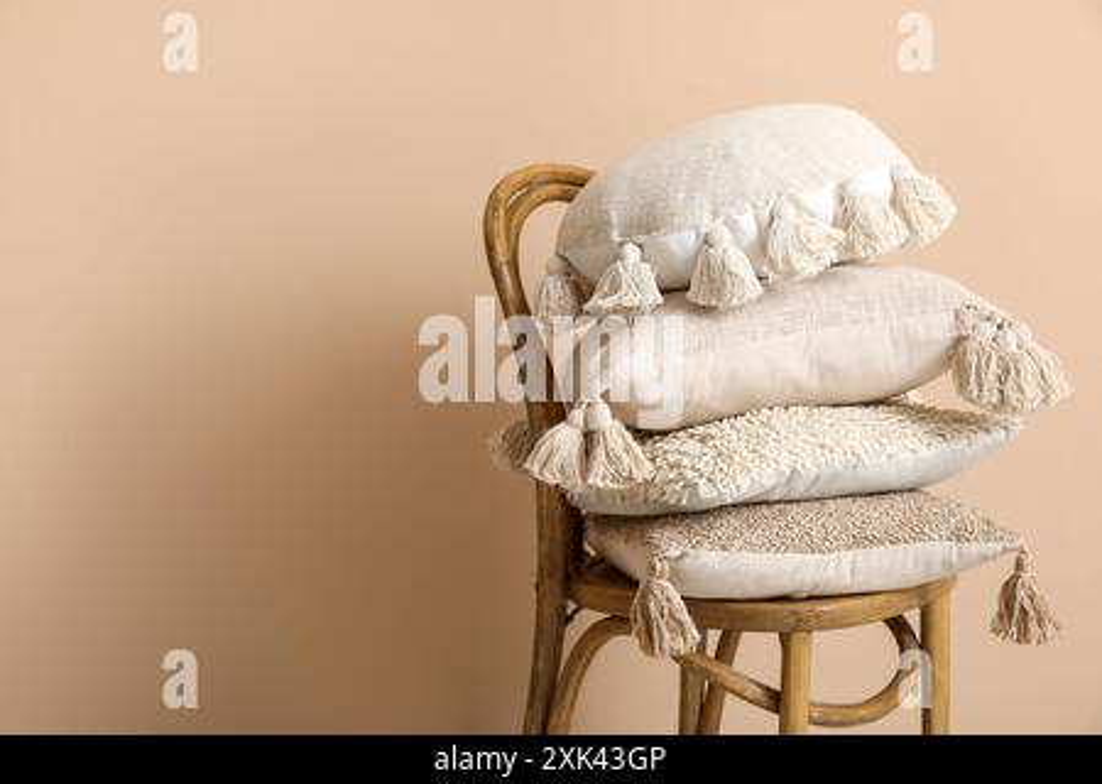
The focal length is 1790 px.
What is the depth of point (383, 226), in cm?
245.6
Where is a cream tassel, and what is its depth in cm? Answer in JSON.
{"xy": [1005, 366], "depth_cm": 183.1}
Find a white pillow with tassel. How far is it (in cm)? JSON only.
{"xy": [779, 363], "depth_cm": 184.5}
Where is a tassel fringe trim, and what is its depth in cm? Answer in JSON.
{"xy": [782, 246], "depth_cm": 182.6}
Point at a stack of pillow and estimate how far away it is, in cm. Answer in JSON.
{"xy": [775, 376], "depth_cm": 184.5}
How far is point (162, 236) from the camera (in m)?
2.381
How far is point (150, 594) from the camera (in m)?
2.413
